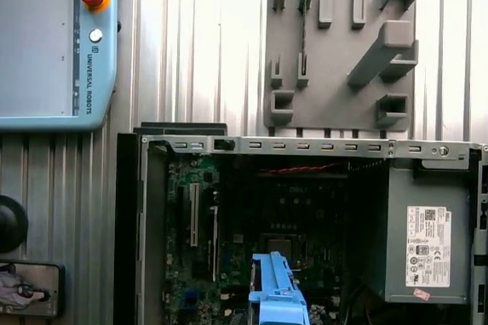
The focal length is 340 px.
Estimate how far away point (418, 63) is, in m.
0.477
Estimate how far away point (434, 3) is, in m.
0.477
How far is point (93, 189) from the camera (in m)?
0.482
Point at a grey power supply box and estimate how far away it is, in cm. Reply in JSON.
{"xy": [416, 236], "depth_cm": 32.2}
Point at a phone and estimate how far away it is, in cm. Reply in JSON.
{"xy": [17, 286], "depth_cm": 47.3}
